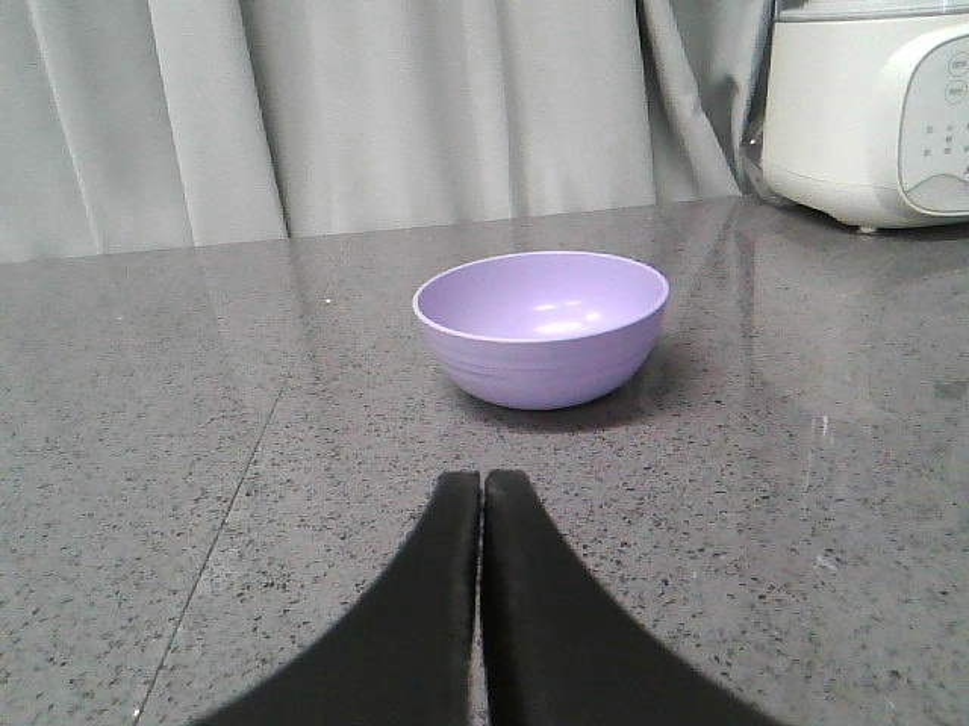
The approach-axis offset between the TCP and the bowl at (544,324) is 0.321 metres.
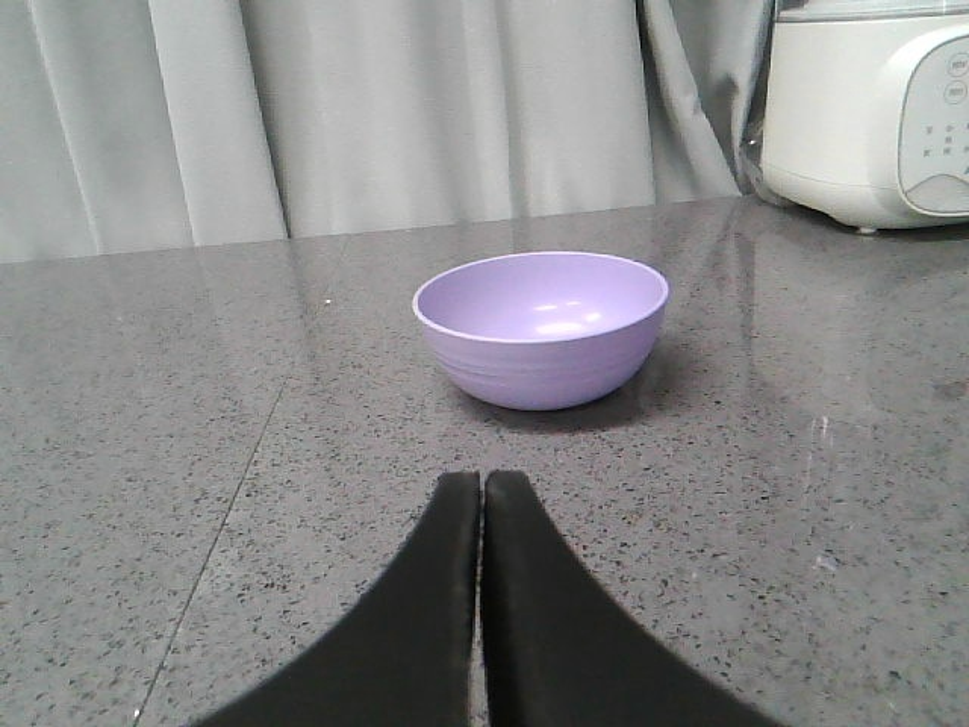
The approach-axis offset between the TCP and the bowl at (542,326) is 0.320 metres.
